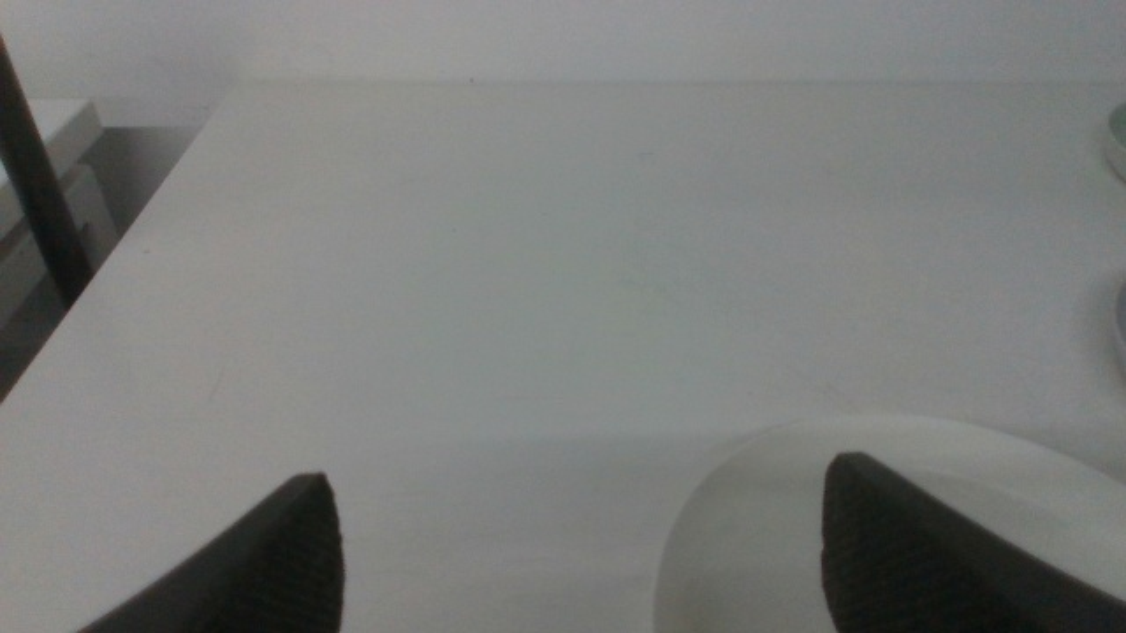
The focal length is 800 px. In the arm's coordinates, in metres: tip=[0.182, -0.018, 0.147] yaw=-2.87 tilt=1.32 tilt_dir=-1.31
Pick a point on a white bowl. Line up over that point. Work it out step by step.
White bowl: pixel (748, 528)
Where the gripper would land: below the picture
Offset right in the picture ≈ 0.067 m
Offset up in the picture ≈ 0.105 m
Picture right, in the arm's axes = (cos(yaw), sin(yaw)) = (cos(-2.87), sin(-2.87)) = (-0.963, -0.268)
Picture up, in the arm's axes = (-sin(yaw), cos(yaw)) = (0.268, -0.963)
Move = offset right × picture right + offset up × picture up = 0.067 × (-0.963, -0.268) + 0.105 × (0.268, -0.963) = (-0.036, -0.119) m
Target = tip + move = (0.182, -0.018) + (-0.036, -0.119) = (0.146, -0.137) m
Distance to move = √((-0.036)² + (-0.119)²) = 0.124 m
Lined up before the move (within 0.02 m)? 0.124 ≥ 0.02, so no
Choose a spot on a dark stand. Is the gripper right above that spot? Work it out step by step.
Dark stand: pixel (37, 176)
Where the gripper would land: below the picture
Offset right in the picture ≈ -0.246 m
Offset up in the picture ≈ 0.268 m
Picture right, in the arm's axes = (cos(yaw), sin(yaw)) = (cos(-2.87), sin(-2.87)) = (-0.963, -0.268)
Picture up, in the arm's axes = (-sin(yaw), cos(yaw)) = (0.268, -0.963)
Move = offset right × picture right + offset up × picture up = -0.246 × (-0.963, -0.268) + 0.268 × (0.268, -0.963) = (0.309, -0.192) m
Target = tip + move = (0.182, -0.018) + (0.309, -0.192) = (0.491, -0.210) m
Distance to move = √(0.309² + (-0.192)²) = 0.364 m
Lined up (within 0.02 m)? 0.364 ≥ 0.02, so no
